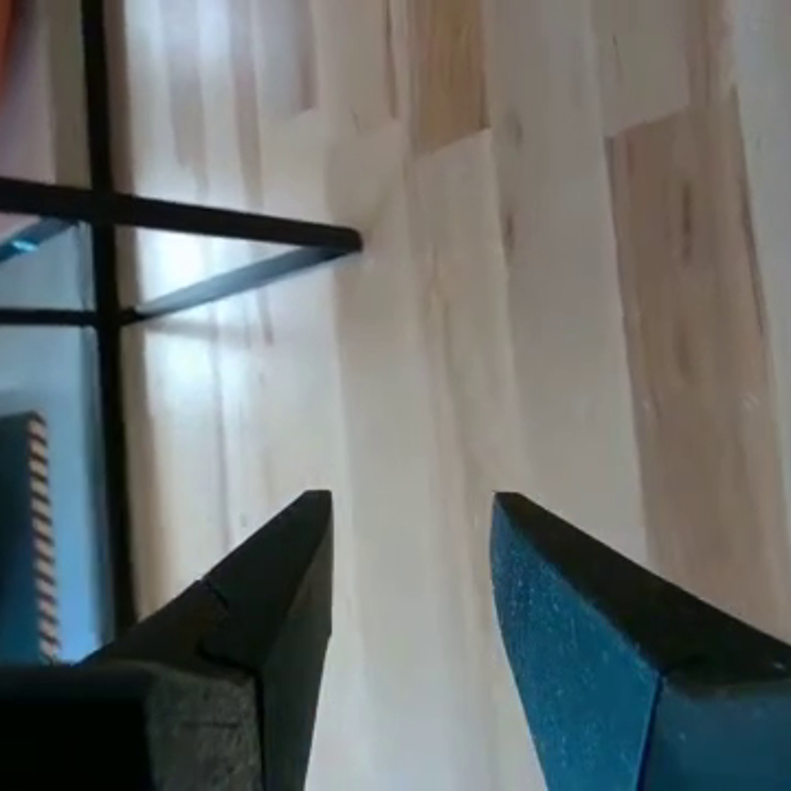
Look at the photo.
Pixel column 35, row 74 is 148mm above the table.
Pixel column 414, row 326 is 0mm above the table.
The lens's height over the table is 250mm.
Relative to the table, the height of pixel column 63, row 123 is 143mm.
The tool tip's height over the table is 161mm.
